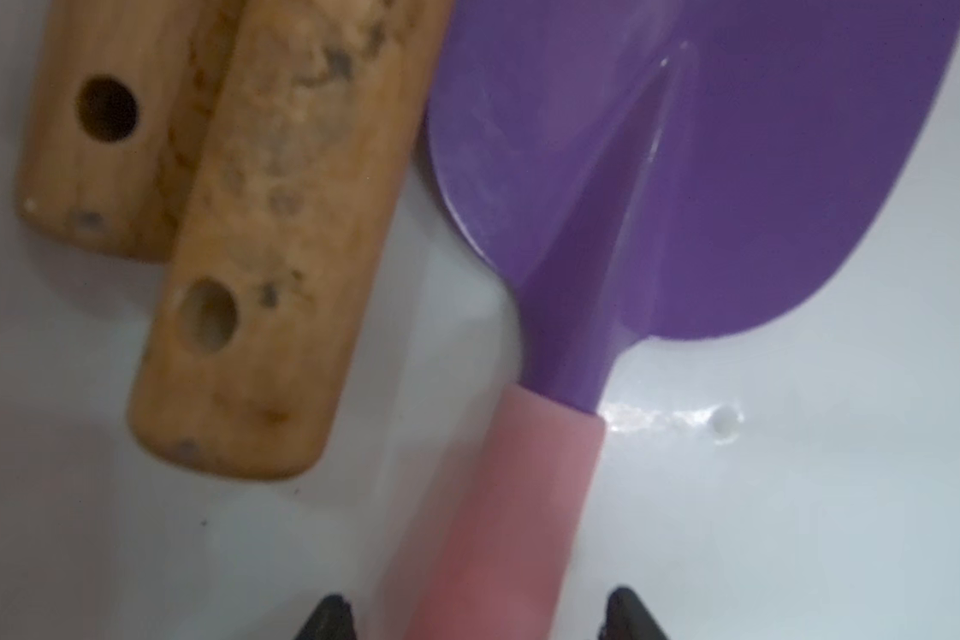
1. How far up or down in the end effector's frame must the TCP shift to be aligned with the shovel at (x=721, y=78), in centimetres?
Up by 7.6 centimetres.
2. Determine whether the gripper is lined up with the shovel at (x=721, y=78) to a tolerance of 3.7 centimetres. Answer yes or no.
No.
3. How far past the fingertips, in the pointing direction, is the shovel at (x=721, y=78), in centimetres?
2.7 centimetres.
